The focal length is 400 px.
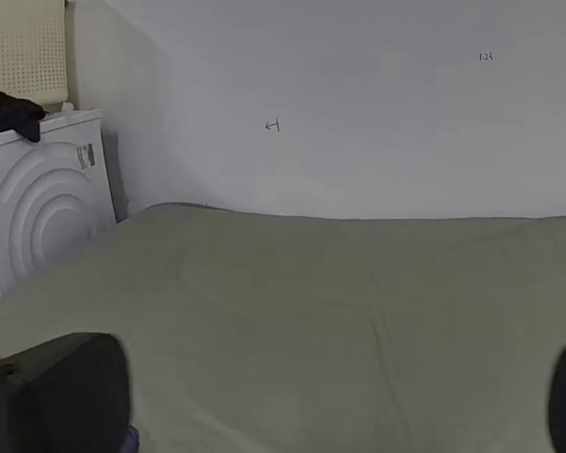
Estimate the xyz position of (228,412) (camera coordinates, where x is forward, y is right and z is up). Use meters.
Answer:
(0.517, -0.079, -0.254)

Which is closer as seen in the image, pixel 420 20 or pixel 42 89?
pixel 420 20

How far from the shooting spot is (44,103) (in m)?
1.233

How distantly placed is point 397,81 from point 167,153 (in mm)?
822

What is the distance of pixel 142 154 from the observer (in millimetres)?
1420

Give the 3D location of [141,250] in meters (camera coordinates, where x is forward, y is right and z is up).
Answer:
(1.012, -0.366, -0.069)

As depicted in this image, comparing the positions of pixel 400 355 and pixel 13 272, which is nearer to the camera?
pixel 400 355

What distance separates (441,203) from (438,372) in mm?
718

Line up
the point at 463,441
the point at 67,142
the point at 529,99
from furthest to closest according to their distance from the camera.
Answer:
the point at 67,142 → the point at 529,99 → the point at 463,441

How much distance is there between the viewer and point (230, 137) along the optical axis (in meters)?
1.283

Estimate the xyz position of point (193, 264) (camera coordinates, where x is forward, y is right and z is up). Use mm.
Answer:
(936, -209, -91)

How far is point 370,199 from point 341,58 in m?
0.439

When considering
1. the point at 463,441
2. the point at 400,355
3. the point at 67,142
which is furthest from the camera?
the point at 67,142

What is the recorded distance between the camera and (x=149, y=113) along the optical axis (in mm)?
1349

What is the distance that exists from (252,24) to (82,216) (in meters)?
0.820

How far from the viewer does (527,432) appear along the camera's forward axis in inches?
15.89

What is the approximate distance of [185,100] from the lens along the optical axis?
128.5 cm

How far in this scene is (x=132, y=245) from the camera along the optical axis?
104.4 cm

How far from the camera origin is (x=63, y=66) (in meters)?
1.283

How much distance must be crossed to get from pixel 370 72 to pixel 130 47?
33.51 inches

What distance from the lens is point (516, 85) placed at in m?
0.955

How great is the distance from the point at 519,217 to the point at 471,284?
0.513 metres

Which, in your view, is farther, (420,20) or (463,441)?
(420,20)
